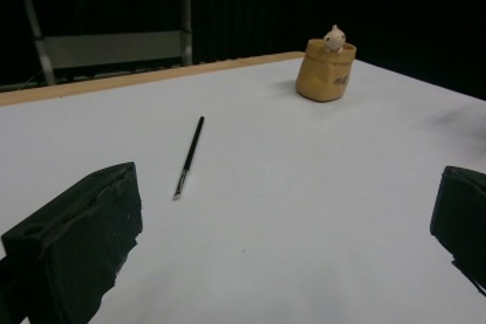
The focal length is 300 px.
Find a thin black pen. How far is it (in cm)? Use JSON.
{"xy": [201, 122], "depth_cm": 34.7}
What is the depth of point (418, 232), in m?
0.24
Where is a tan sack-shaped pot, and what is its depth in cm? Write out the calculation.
Location: (326, 67)
Edges: (317, 99), (330, 50)
Apparent size = sqrt((330 - 317)**2 + (99 - 50)**2) = 51 px
Real size ~ 7.0 cm
Depth = focal length * real size / apparent size = 300 * 7.0 / 51 = 41.2 cm
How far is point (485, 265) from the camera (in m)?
0.07
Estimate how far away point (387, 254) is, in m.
0.22
